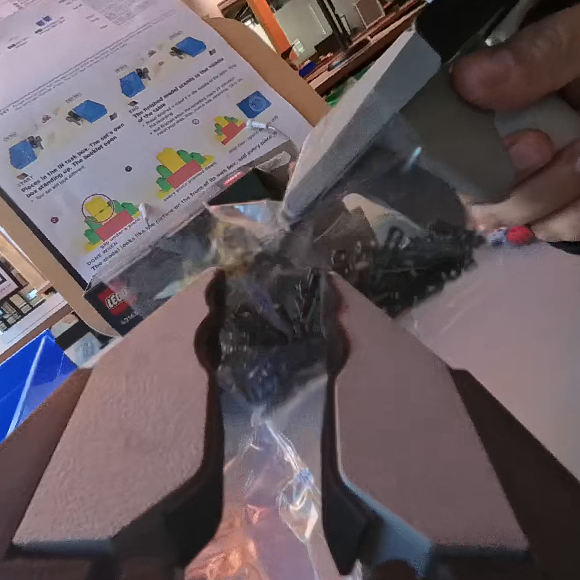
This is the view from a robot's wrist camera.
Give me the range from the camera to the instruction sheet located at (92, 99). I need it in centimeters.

48.6 cm

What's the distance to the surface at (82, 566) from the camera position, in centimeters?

5.8 cm

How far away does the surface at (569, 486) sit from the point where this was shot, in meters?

0.071 m

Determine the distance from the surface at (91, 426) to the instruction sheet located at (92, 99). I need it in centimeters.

49.2 cm

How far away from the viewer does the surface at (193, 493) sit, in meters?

0.068 m

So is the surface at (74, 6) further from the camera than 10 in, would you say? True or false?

true

